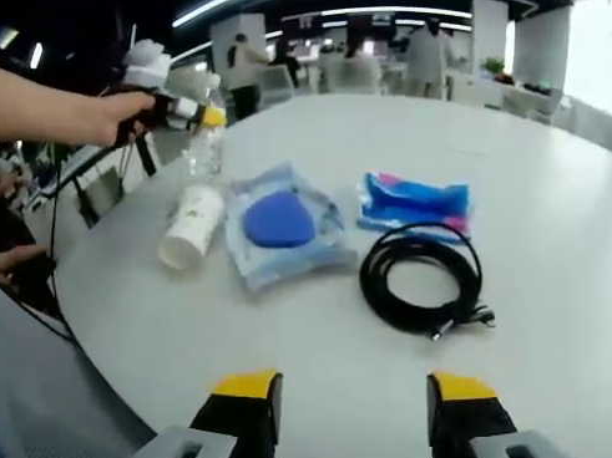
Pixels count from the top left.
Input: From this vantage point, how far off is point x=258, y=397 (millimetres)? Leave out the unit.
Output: 80
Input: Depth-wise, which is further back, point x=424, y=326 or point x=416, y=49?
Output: point x=416, y=49
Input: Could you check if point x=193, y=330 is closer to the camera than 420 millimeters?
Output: yes
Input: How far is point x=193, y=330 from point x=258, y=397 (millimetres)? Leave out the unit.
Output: 159
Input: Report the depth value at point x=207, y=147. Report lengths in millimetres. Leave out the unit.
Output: 367
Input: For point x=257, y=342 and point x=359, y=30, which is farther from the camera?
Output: point x=359, y=30
